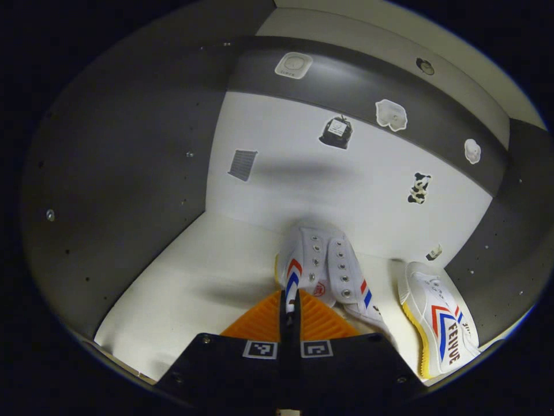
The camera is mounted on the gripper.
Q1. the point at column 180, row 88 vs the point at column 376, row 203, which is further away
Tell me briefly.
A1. The point at column 376, row 203, by depth.

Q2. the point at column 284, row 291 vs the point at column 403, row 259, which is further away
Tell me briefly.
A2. The point at column 403, row 259, by depth.

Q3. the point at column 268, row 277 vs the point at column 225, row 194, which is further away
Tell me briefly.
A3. The point at column 225, row 194, by depth.

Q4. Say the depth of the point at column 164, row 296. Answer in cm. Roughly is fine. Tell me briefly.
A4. Roughly 13 centimeters from the viewpoint.

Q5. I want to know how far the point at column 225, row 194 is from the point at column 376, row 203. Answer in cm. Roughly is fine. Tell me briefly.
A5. Just about 21 centimeters.

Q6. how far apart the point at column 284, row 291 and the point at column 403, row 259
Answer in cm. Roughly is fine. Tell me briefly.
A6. About 26 centimeters apart.

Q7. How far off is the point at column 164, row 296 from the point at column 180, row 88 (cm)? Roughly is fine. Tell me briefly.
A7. That's roughly 22 centimeters.

